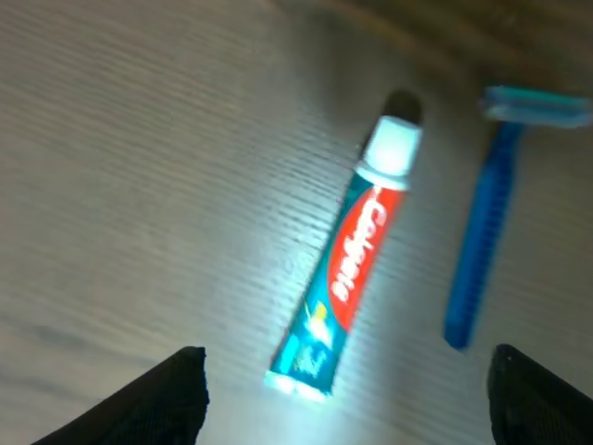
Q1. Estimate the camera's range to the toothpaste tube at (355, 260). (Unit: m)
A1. roughly 0.16 meters

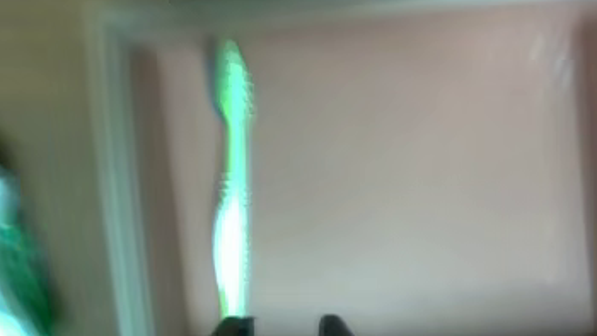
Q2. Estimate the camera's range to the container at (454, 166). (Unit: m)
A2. roughly 0.26 meters

